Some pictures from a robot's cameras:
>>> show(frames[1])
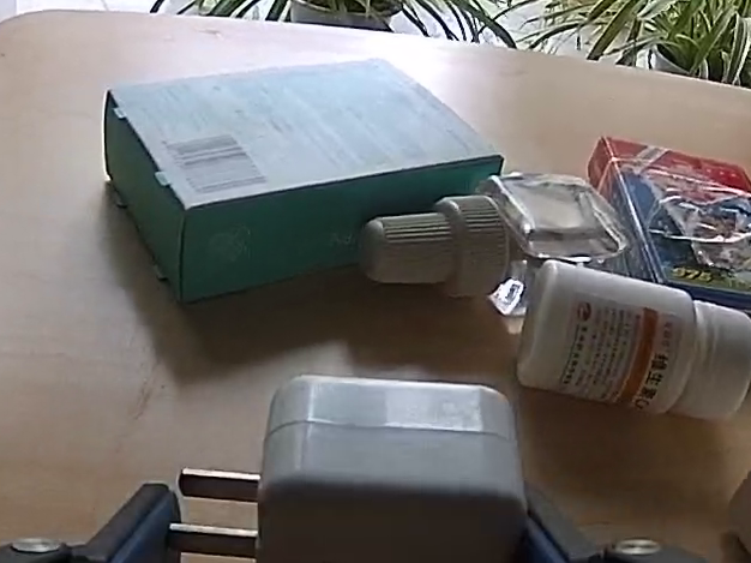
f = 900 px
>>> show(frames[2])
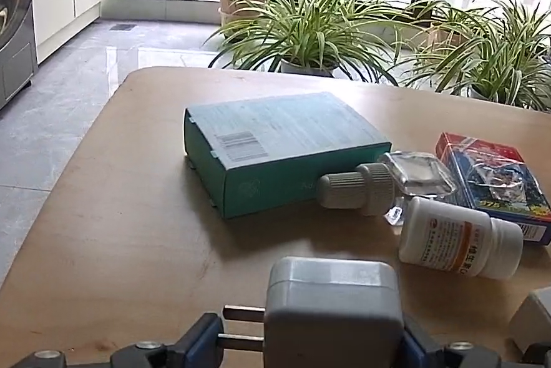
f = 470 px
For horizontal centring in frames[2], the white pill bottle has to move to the left.
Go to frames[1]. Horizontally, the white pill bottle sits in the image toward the right.
